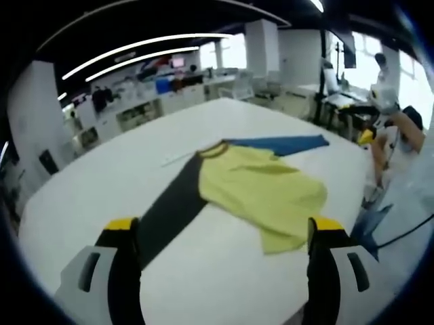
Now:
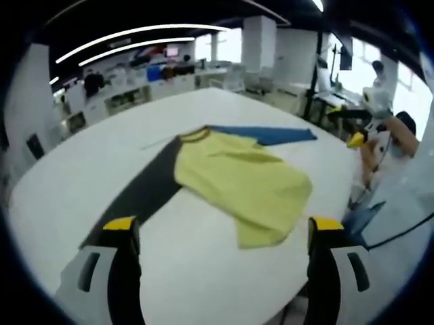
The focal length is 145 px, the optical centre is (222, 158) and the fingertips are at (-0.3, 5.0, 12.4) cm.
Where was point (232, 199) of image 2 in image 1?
[256, 211]
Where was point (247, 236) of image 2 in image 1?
[270, 244]
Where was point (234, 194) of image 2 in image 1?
[257, 206]
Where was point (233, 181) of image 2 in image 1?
[255, 194]
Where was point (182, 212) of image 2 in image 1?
[209, 226]
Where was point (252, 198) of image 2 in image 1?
[273, 209]
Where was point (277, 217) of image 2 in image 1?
[296, 224]
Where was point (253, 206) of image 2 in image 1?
[274, 216]
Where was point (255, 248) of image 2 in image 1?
[277, 253]
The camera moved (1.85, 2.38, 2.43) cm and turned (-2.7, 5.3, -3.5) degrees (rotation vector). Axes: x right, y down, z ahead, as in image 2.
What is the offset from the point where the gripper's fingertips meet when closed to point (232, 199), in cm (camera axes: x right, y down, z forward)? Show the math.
Match in image 1: (256, 211)
Lens distortion: small
Corrected for the turn = (256, 211) rotated by (2.7, -5.3, 3.5) degrees = (239, 204)
Disparity in x = 239 - 232 = 7 px, too small to triangulate
Estimated depth ~ 29.1 cm
Right of the camera ~ 2.2 cm
Down from the camera ~ 8.5 cm
From the fingertips = (right, down, depth) - fingertips = (2.2, 8.5, 29.1) - (-0.3, 5.0, 12.4) = (2.5, 3.5, 16.7) cm
Between the fingers? no
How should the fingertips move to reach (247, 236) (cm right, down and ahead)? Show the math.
Match in image 1: (270, 244)
Lens distortion: too large to triangulate
Estimated depth ~ 23.1 cm
Right of the camera ~ 4.5 cm
Down from the camera ~ 14.2 cm
From the fingertips = (right, down, depth) - fingertips = (4.5, 14.2, 23.1) - (-0.3, 5.0, 12.4) = (4.8, 9.2, 10.7) cm
Between the fingers? no
